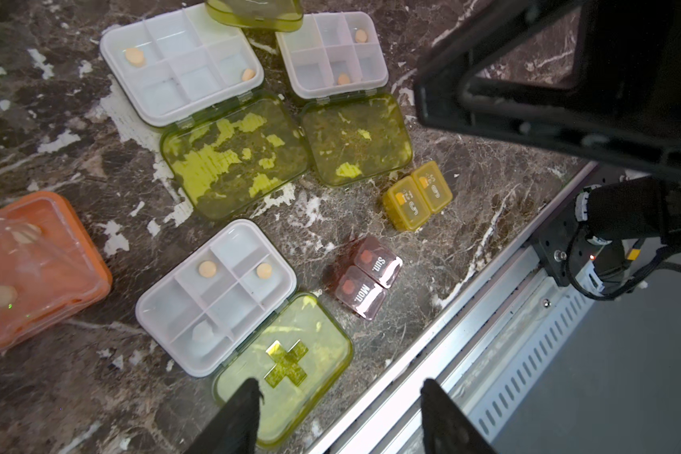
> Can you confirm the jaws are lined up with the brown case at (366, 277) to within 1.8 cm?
no
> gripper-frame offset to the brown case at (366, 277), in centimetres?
right: 2.2 cm, down: 3.6 cm and forward: 12.0 cm
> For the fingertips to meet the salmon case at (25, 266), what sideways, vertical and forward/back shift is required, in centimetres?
left: 18.2 cm, up: 0.4 cm and forward: 7.1 cm
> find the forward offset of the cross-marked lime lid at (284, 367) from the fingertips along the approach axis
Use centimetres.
8.5 cm
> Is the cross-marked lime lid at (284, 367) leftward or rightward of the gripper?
left
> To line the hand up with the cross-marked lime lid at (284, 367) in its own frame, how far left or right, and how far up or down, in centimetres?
left: 4.3 cm and down: 9.1 cm
